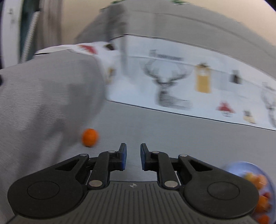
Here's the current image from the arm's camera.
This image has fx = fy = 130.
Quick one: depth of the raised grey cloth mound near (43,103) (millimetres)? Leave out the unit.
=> 146
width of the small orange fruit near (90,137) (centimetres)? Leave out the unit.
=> 3
